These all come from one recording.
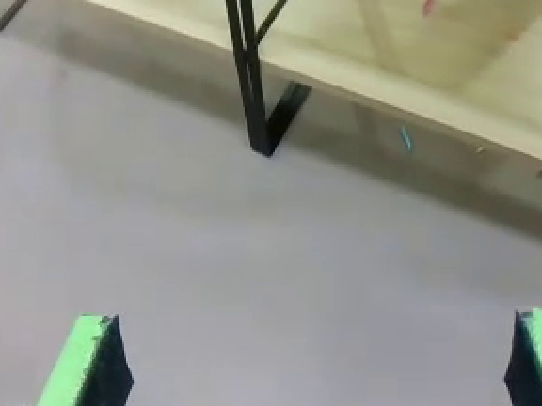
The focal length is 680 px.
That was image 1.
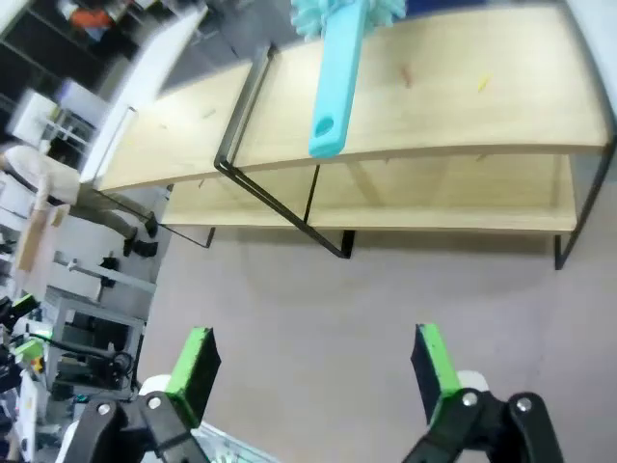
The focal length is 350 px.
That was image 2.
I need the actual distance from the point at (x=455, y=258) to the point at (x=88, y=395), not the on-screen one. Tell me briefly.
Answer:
Roughly 232.7 cm.
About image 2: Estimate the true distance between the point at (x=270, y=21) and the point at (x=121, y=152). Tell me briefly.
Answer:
Roughly 276.9 cm.
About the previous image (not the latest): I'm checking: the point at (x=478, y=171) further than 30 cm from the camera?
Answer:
Yes
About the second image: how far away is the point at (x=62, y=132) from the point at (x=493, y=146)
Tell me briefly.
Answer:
Roughly 531.2 cm in a straight line.
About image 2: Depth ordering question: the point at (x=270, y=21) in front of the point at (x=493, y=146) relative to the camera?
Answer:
No
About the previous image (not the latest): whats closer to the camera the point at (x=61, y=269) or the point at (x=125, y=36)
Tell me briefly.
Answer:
The point at (x=61, y=269) sits closer.
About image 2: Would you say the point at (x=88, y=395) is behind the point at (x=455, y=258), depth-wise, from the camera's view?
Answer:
Yes
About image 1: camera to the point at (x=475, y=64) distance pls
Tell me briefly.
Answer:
54.9 cm from the camera.
